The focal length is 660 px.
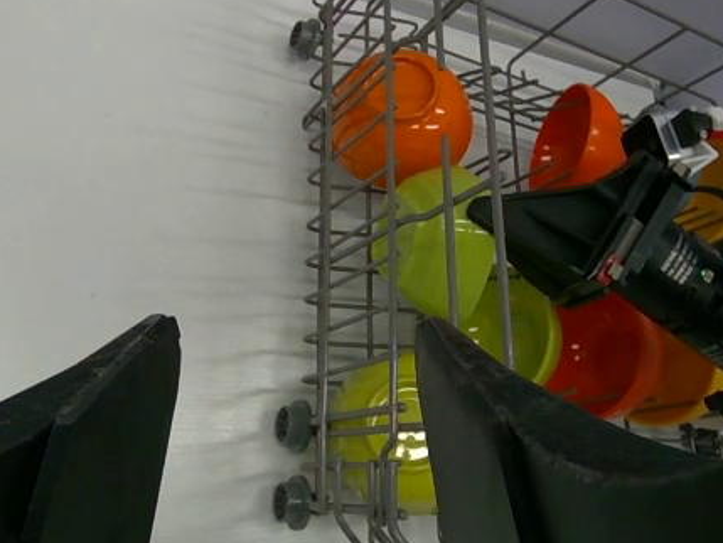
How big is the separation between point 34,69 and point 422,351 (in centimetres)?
43.3

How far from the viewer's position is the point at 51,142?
44.9 centimetres

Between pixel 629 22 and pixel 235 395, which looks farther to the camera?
pixel 629 22

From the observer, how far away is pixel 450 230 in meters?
0.350

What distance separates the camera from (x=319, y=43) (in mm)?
564

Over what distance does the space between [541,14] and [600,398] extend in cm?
43.1

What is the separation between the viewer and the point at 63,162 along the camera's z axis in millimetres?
449

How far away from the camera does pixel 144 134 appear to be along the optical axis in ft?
1.595

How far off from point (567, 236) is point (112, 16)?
0.377 metres

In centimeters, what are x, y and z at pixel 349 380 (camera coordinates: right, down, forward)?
(-0.8, 7.3, 44.6)

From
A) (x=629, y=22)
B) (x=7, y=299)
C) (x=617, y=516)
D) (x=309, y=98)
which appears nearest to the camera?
(x=617, y=516)

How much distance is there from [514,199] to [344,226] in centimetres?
17.9

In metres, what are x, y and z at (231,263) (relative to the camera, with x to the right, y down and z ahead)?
(-0.098, -0.006, 0.494)

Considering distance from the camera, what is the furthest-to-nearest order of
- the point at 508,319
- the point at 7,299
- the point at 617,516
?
the point at 7,299 > the point at 508,319 > the point at 617,516

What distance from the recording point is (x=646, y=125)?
0.462 meters

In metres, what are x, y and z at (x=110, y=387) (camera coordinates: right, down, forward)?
(-0.039, 0.018, 0.099)

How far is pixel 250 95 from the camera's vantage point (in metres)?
0.543

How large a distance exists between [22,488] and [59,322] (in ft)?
1.261

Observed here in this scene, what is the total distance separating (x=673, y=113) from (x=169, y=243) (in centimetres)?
36.2

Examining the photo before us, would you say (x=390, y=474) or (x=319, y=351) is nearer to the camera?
(x=390, y=474)

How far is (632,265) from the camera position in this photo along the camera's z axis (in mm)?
389

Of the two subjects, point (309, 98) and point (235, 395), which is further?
point (309, 98)

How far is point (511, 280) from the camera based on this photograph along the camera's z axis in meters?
0.498
